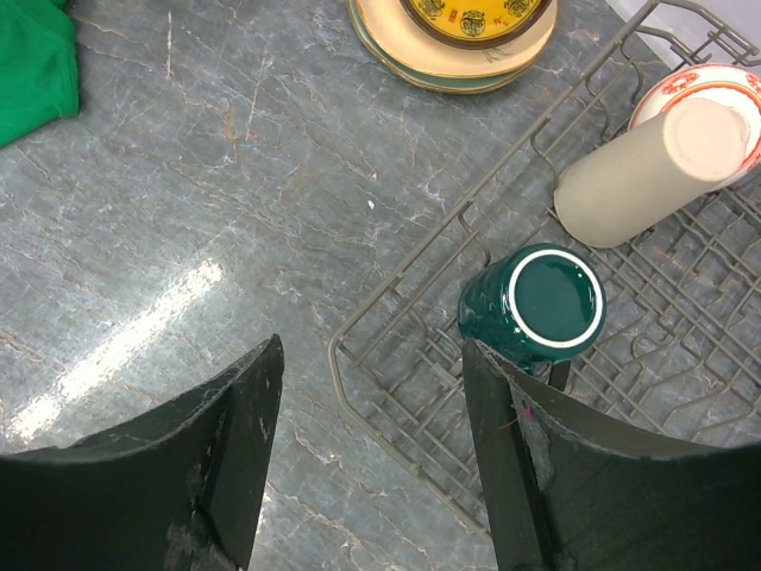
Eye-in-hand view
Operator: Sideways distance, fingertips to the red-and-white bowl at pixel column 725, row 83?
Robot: 11.3 inches right
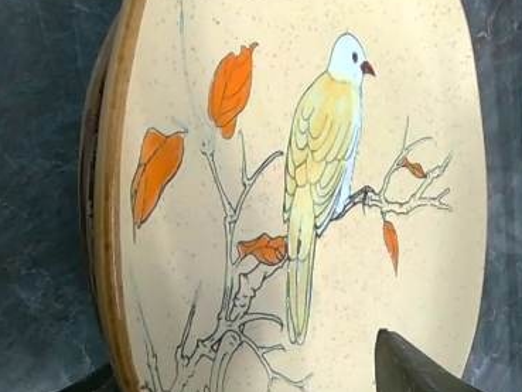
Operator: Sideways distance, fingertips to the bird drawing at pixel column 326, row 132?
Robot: 0.7 inches right
